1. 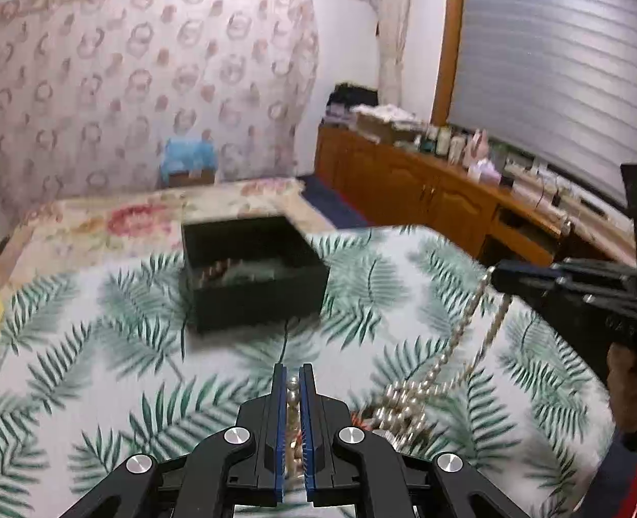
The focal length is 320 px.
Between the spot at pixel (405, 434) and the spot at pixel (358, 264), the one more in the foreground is the spot at pixel (405, 434).
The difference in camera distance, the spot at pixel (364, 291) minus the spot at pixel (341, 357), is 9.5 cm.
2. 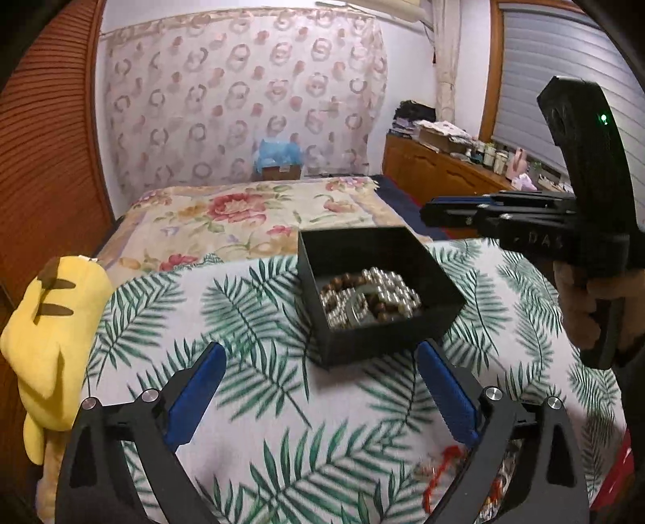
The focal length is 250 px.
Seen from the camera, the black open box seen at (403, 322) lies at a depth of 17.5 cm.
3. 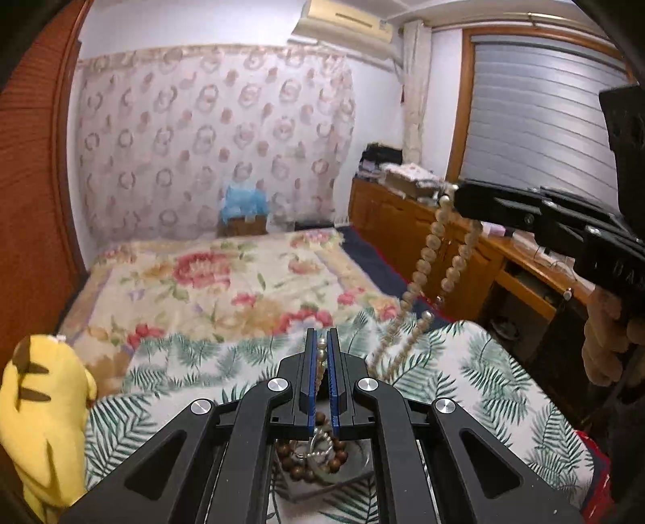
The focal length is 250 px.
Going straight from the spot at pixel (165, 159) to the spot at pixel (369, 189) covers 165.7 cm.
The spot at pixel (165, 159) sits 140.5 cm from the camera.
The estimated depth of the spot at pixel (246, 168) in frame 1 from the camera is 215.8 cm.
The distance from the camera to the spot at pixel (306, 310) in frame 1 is 31.0 cm.
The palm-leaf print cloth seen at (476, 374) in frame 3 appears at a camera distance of 32.3 cm.
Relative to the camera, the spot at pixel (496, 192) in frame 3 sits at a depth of 9.0 cm.
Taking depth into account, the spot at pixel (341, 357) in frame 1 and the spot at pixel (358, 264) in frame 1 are 16.8 cm apart.
